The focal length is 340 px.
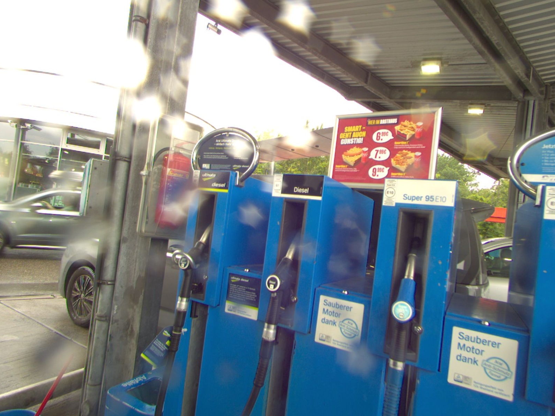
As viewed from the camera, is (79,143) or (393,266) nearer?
(393,266)

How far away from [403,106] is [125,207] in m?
1.57

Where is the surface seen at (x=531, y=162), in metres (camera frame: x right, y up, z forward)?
(5.35, 0.92, 7.26)

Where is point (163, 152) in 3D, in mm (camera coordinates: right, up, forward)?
(-612, 288, 1842)

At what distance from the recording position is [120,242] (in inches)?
140

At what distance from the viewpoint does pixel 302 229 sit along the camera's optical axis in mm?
1925

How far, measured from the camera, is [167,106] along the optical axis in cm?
198

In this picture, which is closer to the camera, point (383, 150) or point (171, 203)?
point (383, 150)

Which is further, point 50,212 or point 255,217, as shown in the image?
point 50,212

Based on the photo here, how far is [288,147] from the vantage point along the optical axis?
47.4ft

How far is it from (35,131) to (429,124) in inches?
687

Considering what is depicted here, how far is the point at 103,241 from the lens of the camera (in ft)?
12.5

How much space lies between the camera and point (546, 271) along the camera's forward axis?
3.97 feet

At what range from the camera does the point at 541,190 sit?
7104 millimetres

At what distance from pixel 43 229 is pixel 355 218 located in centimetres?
791

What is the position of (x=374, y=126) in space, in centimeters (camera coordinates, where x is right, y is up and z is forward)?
(41, 33, 145)

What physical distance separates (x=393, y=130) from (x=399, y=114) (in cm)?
6

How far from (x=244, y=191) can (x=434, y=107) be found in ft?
2.61

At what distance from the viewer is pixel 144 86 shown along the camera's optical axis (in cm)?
202

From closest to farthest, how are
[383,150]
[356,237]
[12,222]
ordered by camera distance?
[383,150] < [356,237] < [12,222]

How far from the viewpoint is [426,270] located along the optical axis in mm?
2203

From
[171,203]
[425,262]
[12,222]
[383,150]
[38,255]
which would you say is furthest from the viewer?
[38,255]

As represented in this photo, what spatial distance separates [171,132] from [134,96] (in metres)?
0.33
